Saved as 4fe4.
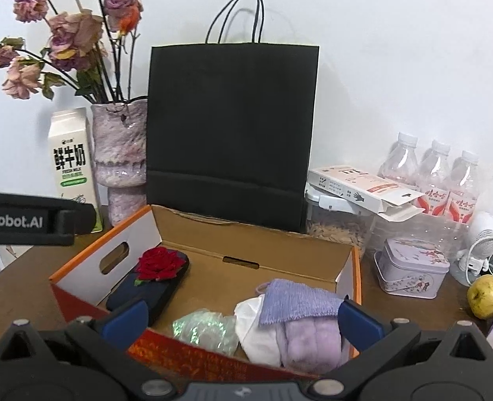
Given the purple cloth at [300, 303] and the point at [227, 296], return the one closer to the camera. the purple cloth at [300, 303]
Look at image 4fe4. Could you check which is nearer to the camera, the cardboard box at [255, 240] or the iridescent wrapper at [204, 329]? the iridescent wrapper
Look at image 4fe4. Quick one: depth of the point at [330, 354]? 0.234 m
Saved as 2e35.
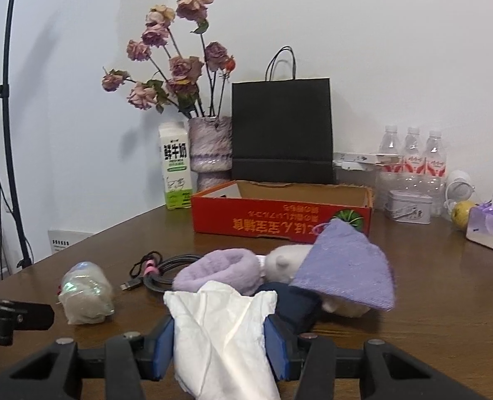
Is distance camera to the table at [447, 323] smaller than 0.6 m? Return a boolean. true
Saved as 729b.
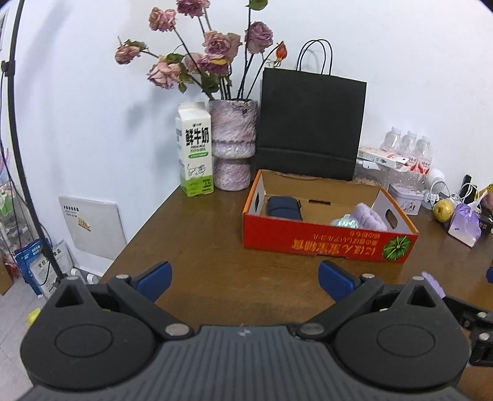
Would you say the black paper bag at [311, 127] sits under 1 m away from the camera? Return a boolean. true
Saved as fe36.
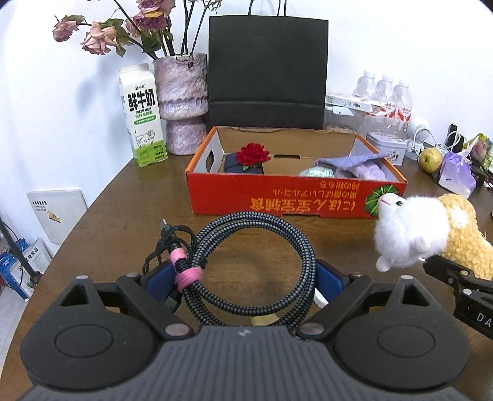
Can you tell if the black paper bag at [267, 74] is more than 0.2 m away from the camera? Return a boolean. true
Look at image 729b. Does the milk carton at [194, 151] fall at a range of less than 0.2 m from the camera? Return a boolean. false
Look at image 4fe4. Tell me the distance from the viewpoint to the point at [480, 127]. 0.375 m
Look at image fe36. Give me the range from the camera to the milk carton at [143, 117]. 0.431 m
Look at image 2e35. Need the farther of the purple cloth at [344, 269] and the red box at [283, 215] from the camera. the red box
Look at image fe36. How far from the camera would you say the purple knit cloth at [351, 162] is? 0.336 m
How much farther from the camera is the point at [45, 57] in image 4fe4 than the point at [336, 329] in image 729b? 0.326 m
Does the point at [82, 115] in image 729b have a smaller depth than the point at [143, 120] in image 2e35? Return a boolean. true
